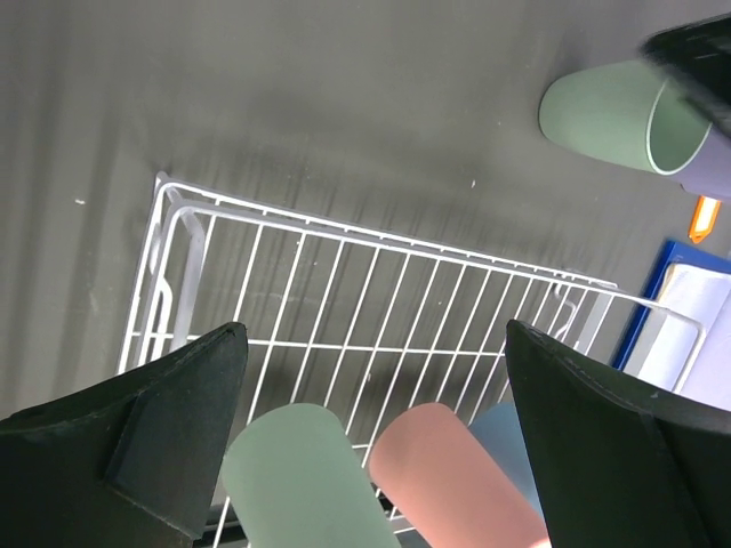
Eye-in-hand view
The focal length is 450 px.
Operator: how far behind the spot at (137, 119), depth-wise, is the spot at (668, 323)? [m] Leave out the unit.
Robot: 0.367
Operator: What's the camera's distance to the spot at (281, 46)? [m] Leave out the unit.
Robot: 0.263
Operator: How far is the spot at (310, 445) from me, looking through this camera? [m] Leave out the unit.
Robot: 0.271
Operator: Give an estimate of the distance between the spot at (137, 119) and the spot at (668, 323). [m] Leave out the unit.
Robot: 0.668
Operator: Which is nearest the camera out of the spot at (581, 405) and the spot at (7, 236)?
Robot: spot at (581, 405)
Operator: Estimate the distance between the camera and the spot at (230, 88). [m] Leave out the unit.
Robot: 0.257
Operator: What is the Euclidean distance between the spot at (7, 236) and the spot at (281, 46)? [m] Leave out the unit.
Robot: 0.182
